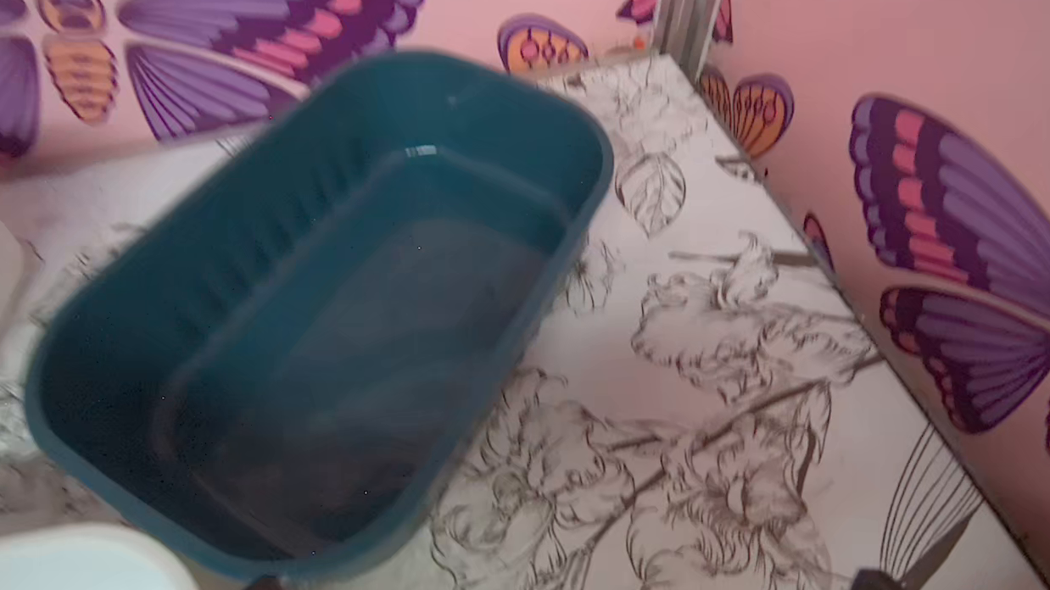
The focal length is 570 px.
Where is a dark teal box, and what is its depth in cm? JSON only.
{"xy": [332, 313], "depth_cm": 30.8}
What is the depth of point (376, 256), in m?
0.331
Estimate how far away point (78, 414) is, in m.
0.218
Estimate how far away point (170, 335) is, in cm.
26.7
